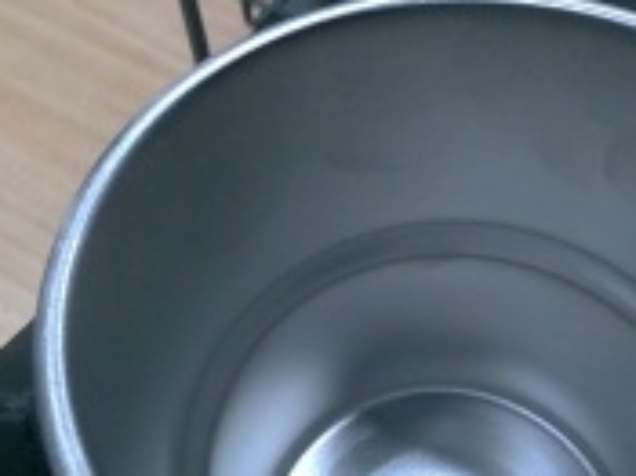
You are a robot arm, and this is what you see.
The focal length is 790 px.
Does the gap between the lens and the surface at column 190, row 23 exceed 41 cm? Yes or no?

no

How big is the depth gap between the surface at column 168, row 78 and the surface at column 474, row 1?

21.7 cm

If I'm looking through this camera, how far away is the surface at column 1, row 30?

32.4 cm

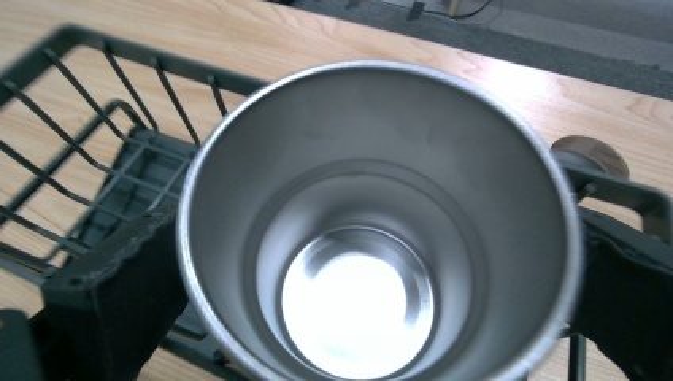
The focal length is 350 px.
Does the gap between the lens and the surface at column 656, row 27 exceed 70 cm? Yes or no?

yes

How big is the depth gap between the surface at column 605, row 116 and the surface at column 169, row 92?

10.1 cm

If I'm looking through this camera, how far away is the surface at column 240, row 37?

30.6 cm

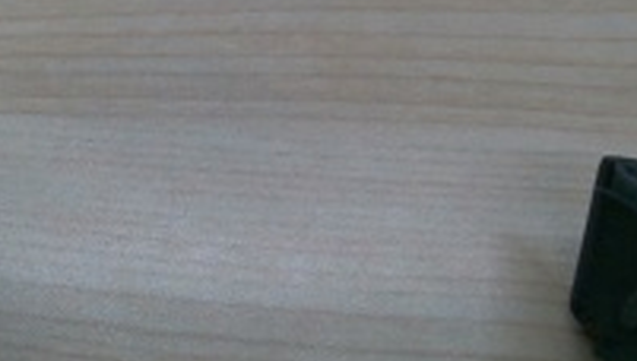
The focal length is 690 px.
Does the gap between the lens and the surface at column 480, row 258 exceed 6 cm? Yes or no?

yes

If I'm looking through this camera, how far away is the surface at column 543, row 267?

10.8 cm

